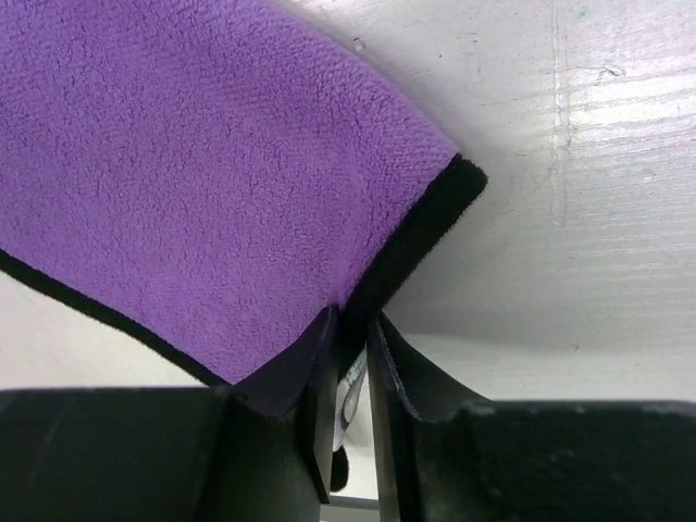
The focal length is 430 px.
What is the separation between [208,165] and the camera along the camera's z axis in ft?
0.42

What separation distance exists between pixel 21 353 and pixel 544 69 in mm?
277

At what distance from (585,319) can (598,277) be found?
15mm

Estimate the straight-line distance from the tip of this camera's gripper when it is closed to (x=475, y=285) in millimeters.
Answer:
43

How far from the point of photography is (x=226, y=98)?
0.382 ft

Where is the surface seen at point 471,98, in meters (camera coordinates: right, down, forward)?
(0.029, -0.042, 0.106)

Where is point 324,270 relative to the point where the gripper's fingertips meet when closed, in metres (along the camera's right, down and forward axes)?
(-0.009, -0.017, -0.016)

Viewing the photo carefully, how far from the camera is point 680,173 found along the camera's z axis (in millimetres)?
103

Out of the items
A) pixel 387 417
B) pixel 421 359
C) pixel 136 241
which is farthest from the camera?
pixel 136 241

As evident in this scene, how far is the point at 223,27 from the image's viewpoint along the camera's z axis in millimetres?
105

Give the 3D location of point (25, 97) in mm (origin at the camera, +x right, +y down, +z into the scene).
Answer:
(-104, -54, 133)

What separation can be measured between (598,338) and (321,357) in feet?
0.30

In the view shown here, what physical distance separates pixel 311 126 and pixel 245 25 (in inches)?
1.12

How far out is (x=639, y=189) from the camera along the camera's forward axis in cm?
10.8

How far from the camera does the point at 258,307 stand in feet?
0.49

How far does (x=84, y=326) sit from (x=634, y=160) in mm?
226

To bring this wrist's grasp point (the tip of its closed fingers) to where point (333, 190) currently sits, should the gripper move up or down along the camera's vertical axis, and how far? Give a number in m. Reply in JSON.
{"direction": "up", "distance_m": 0.040}

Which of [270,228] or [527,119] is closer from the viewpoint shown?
[527,119]

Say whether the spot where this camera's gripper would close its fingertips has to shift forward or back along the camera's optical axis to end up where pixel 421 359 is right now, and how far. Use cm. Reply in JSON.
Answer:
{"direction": "back", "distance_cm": 5.2}

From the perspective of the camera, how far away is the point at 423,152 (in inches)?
4.10

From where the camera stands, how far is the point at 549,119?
0.10 m

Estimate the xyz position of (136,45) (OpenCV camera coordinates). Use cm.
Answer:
(-6.0, -6.1, 11.5)

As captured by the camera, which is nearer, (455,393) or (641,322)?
(455,393)

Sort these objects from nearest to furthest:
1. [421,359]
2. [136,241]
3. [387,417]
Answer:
[387,417]
[421,359]
[136,241]

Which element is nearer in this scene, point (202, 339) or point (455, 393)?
point (455, 393)

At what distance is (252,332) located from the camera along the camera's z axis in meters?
0.16

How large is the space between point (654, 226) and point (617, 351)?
4.4cm
